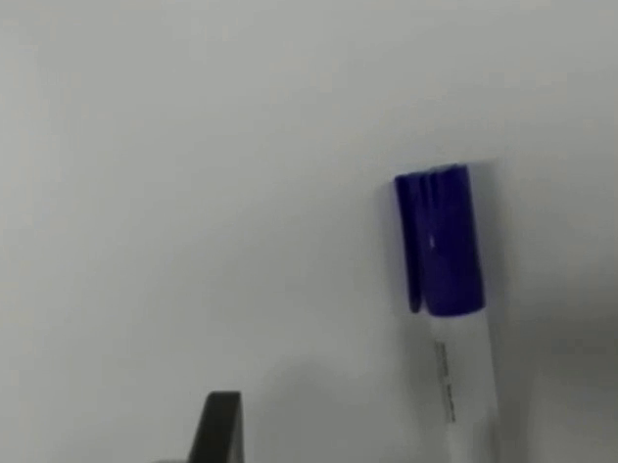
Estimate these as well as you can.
How far away from the viewer does the dark blue cap seen at (433, 192) sit? 181 mm
What would the dark blue cap seen at (433, 192) measure tip to tip? 37 mm
Does the dark blue cap seen at (433, 192) stretch wider than 35 mm? Yes or no? No
